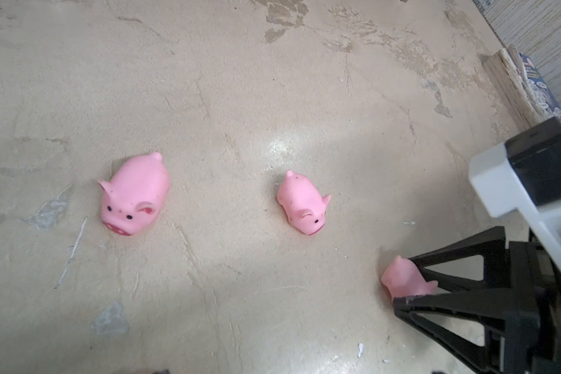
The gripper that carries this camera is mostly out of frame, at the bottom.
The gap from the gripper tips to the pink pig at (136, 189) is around thirteen centimetres.
